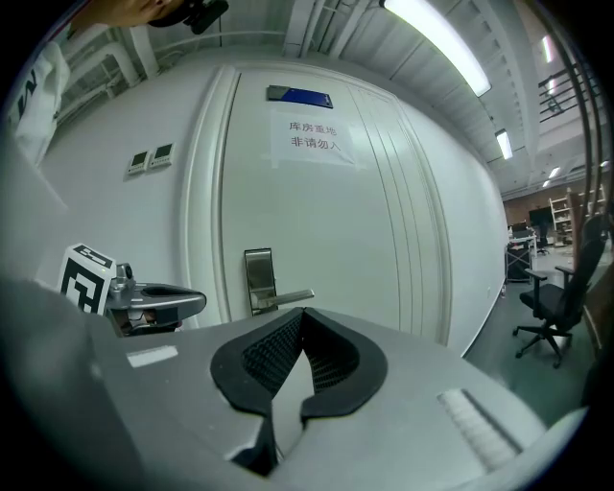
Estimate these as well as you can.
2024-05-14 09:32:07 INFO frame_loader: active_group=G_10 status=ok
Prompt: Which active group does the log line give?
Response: The log line gives the active group as G_10.

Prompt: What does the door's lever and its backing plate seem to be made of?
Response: They seem to be made of metal.

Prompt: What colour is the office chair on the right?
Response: The office chair is black.

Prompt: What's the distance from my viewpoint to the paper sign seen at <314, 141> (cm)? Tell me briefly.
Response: Somewhere near 44.5 cm.

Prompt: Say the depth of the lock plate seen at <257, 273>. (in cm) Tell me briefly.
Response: 35.2 cm or so.

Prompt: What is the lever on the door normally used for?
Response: It is a handle used for opening and closing the door.

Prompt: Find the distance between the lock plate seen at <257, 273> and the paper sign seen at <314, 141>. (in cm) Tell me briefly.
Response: It comes to 46.5 cm.

